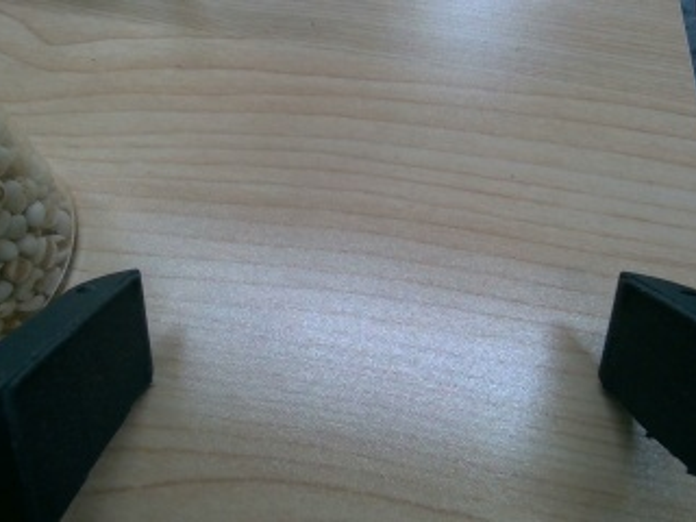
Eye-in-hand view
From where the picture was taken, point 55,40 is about 14.1 centimetres away.
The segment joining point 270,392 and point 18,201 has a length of 6.1 centimetres.
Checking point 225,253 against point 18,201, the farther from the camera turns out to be point 225,253.
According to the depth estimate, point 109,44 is 14.0 centimetres from the camera.
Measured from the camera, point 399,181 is 12.0 centimetres away.
